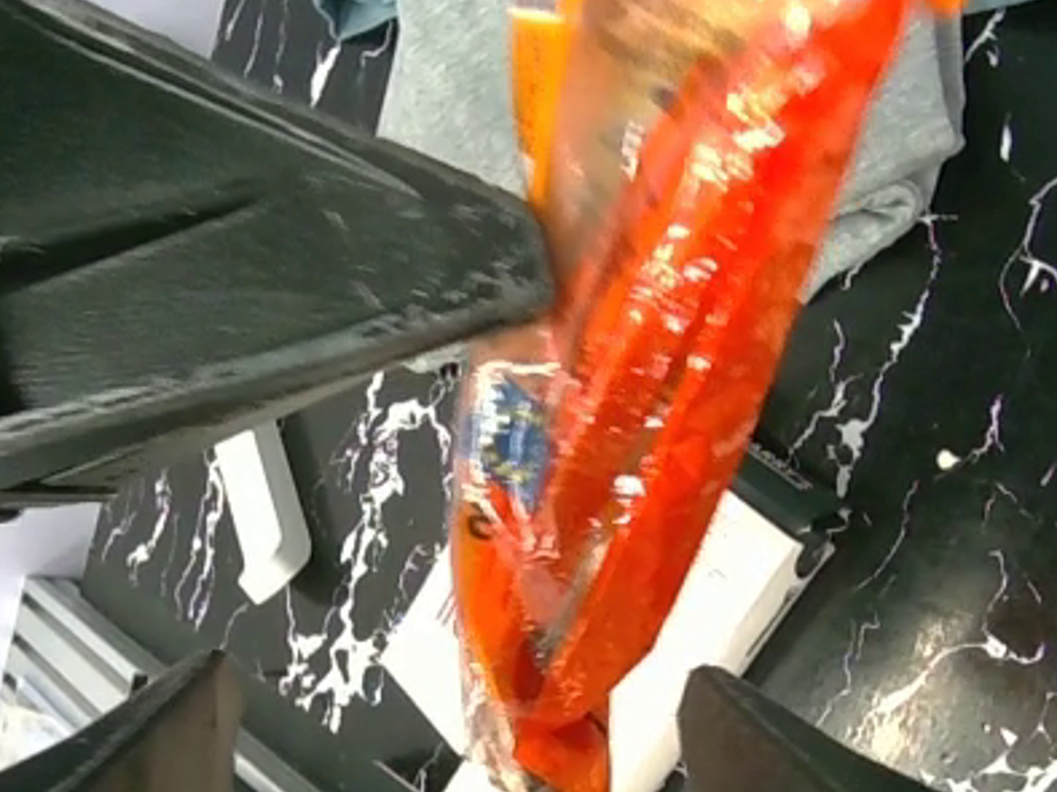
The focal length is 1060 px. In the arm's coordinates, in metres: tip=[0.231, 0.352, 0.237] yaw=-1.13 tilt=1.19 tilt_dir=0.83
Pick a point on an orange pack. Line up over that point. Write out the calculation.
Orange pack: at (701, 41)
Where the gripper would land: (486, 694)
Gap right in the picture ≈ 0.060 m
Gap up in the picture ≈ 0.058 m
Picture right, in the arm's axes = (cos(yaw), sin(yaw)) = (cos(-1.13), sin(-1.13)) = (0.427, -0.904)
Picture up, in the arm's axes = (-sin(yaw), cos(yaw)) = (0.904, 0.427)
Move = gap right * picture right + gap up * picture up = 0.060 * (0.427, -0.904) + 0.058 * (0.904, 0.427) = (0.078, -0.029) m
New position = tip + move = (0.231, 0.352) + (0.078, -0.029) = (0.309, 0.323) m
Length of the move = sqrt(0.078^2 + (-0.029)^2) = 0.083 m
Lined up before the move (within 0.02 m)? 0.083 >= 0.02, so no
